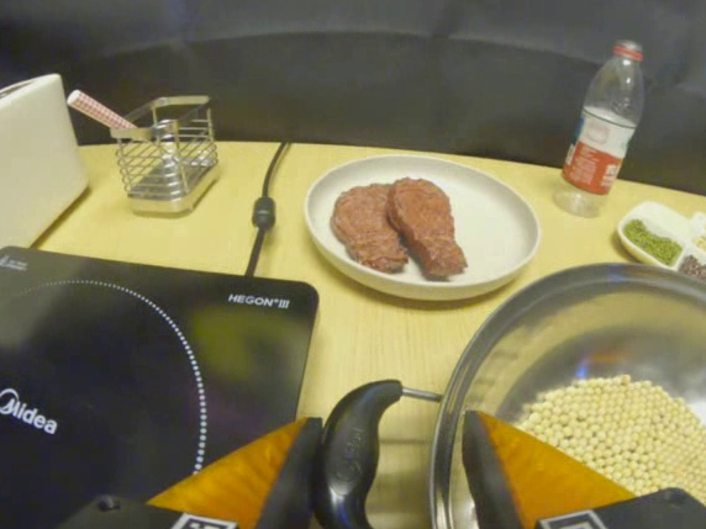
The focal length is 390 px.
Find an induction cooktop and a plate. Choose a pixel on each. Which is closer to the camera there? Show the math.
Induction cooktop: at (109, 371), depth ≈ 15.8 cm
Plate: at (493, 217), depth ≈ 38.9 cm
Compare the depths: 15.8 < 38.9
Answer: induction cooktop
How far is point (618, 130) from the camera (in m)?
0.352
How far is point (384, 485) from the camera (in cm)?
18.4
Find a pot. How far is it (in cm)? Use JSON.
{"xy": [602, 318], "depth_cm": 22.3}
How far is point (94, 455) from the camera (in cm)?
12.0
